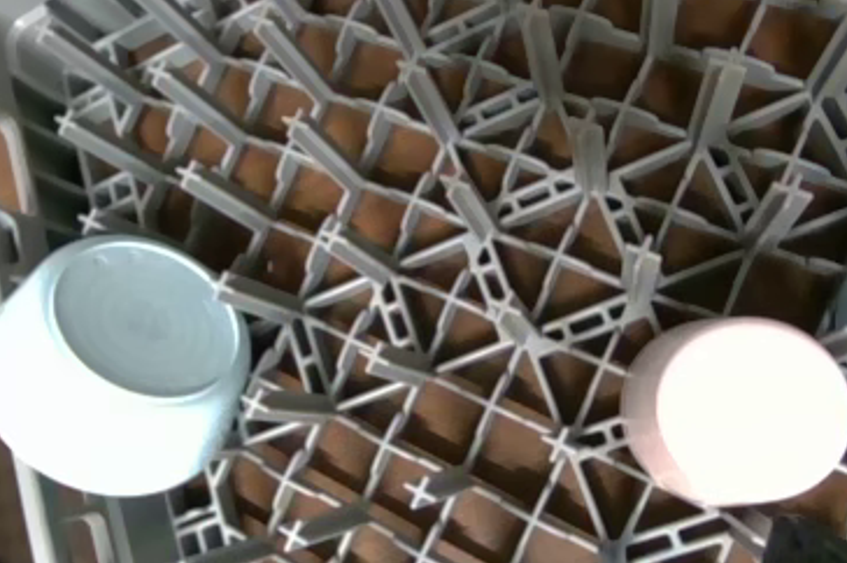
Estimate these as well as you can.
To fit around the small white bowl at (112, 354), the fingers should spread 10.5 cm.
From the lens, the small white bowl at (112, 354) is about 29.6 cm away.
